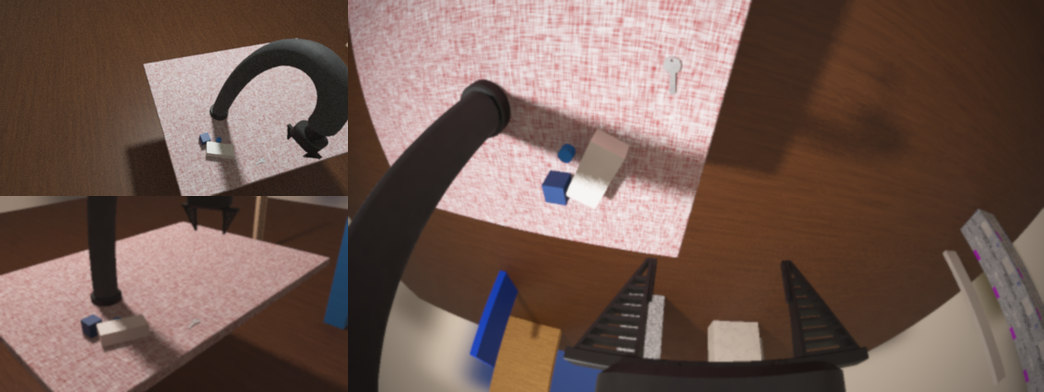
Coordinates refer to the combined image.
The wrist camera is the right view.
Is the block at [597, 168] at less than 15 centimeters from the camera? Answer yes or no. no
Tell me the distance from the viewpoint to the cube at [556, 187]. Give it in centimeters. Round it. 38 centimeters or so.
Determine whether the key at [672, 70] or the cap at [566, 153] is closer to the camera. The key is the nearer one.
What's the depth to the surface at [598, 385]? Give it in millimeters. The depth is 72 millimeters.
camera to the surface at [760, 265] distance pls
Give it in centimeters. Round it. Looks like 175 centimeters.
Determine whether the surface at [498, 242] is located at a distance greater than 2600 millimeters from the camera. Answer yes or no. no
